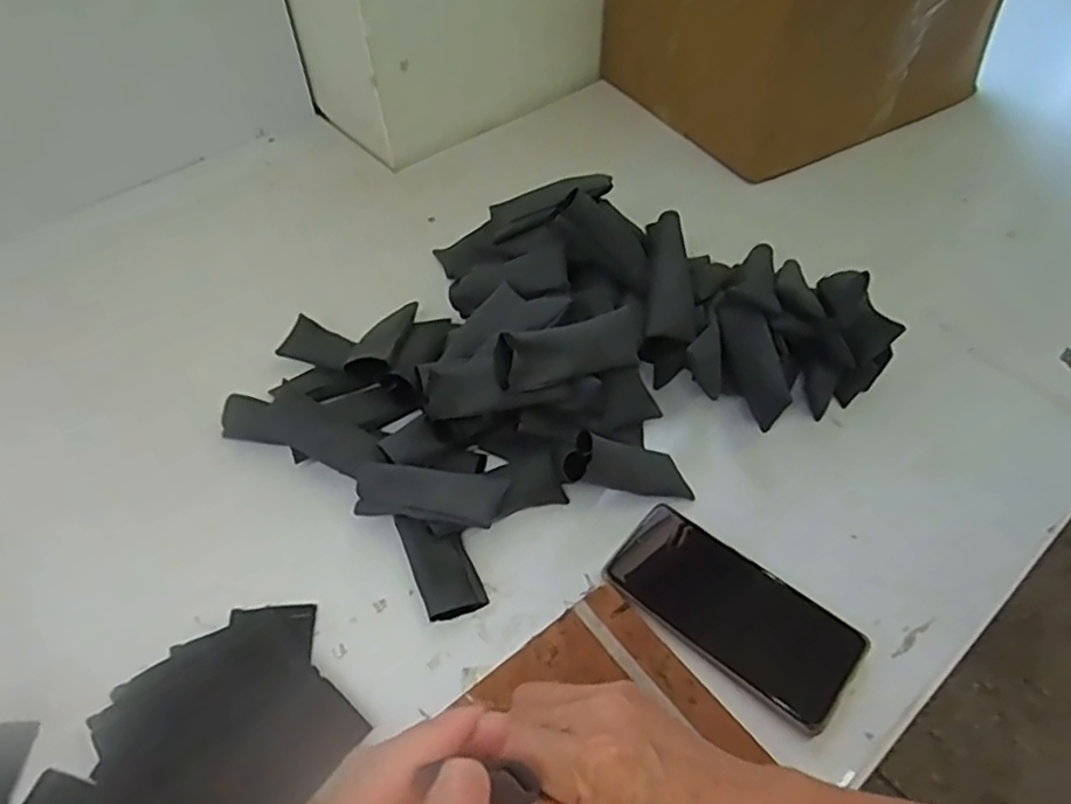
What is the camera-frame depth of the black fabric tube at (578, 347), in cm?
49.9
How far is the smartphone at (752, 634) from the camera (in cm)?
46.5
